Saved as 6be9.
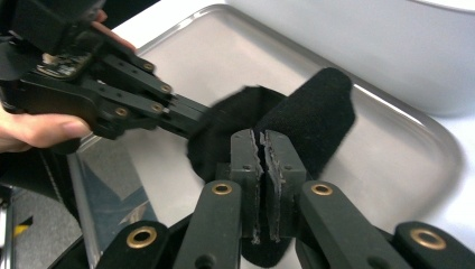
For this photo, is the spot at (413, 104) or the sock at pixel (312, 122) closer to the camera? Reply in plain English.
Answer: That's the sock at pixel (312, 122).
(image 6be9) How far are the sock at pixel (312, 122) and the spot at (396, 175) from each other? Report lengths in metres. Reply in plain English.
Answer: Around 0.074 m.
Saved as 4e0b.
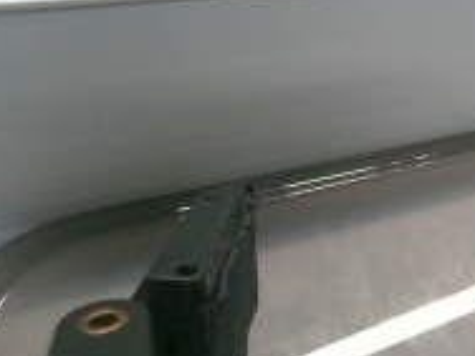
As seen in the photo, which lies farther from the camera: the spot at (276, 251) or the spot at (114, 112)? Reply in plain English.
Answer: The spot at (276, 251) is farther.
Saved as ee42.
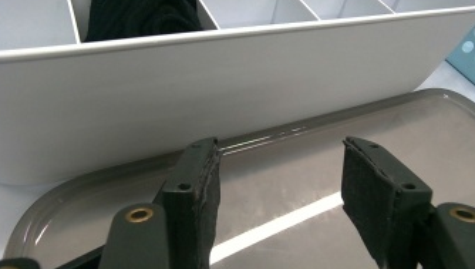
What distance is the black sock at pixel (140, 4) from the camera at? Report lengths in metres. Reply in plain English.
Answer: It's about 0.133 m away.
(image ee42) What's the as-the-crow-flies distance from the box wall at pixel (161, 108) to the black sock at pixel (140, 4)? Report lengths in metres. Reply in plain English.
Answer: I get 0.045 m.
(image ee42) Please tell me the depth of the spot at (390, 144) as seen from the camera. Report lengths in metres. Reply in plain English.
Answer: Around 0.200 m.
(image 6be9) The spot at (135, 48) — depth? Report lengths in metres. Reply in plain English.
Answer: Roughly 0.182 m from the viewpoint.
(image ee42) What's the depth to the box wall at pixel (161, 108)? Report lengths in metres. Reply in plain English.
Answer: It's 0.132 m away.
